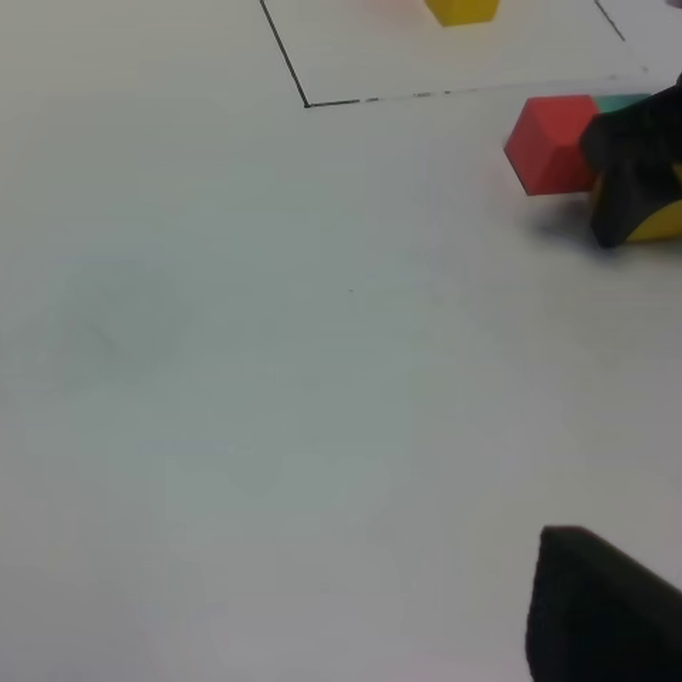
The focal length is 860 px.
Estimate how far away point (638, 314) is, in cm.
43.6
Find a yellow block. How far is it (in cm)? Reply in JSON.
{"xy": [664, 220], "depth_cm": 44.7}
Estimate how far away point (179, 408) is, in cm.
38.7
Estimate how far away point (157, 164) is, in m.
0.473
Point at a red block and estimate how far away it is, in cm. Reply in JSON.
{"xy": [547, 141], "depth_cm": 45.9}
